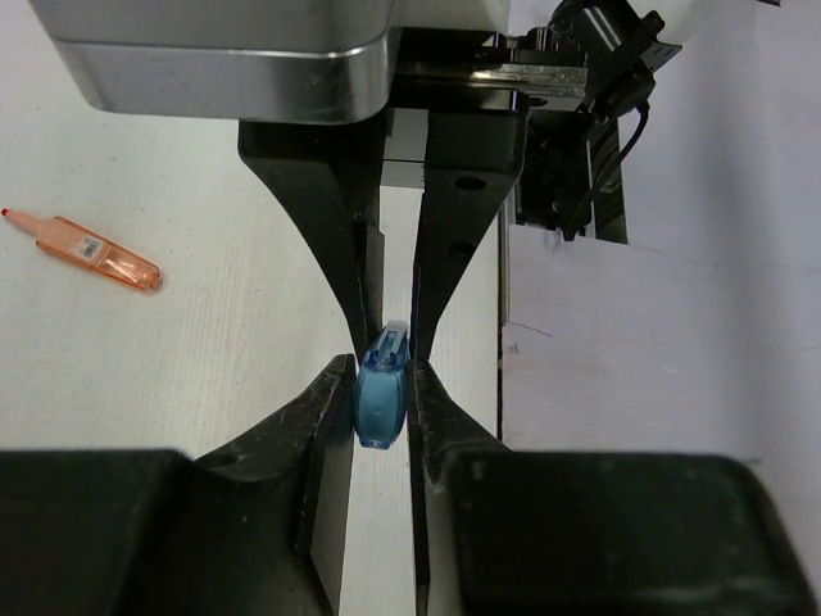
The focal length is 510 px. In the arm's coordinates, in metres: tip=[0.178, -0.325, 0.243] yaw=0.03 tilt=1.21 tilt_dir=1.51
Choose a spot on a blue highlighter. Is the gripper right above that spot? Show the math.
Blue highlighter: at (380, 384)
Where the gripper would land: (382, 369)
Offset right in the image ≈ -0.004 m
Offset up in the image ≈ -0.008 m
Image right, in the arm's axes = (cos(yaw), sin(yaw)) = (cos(0.03), sin(0.03)) = (1.000, 0.030)
Image up, in the arm's axes = (-sin(yaw), cos(yaw)) = (-0.030, 1.000)
Move = offset right × image right + offset up × image up = -0.004 × (1.000, 0.030) + (-0.008) × (-0.030, 1.000) = (-0.004, -0.008) m
Goal = tip + move = (0.178, -0.325) + (-0.004, -0.008) = (0.174, -0.333) m
Distance to move = √((-0.004)² + (-0.008)²) = 0.009 m
Lined up (within 0.02 m)? 0.009 < 0.02, so yes
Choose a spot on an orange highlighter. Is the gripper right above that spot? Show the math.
Orange highlighter: at (60, 238)
Where the gripper would land: (382, 369)
Offset right in the image ≈ -0.192 m
Offset up in the image ≈ 0.128 m
Image right, in the arm's axes = (cos(yaw), sin(yaw)) = (cos(0.03), sin(0.03)) = (1.000, 0.030)
Image up, in the arm's axes = (-sin(yaw), cos(yaw)) = (-0.030, 1.000)
Move = offset right × image right + offset up × image up = -0.192 × (1.000, 0.030) + 0.128 × (-0.030, 1.000) = (-0.196, 0.122) m
Goal = tip + move = (0.178, -0.325) + (-0.196, 0.122) = (-0.018, -0.203) m
Distance to move = √((-0.196)² + 0.122²) = 0.231 m
Lined up (within 0.02 m)? 0.231 ≥ 0.02, so no
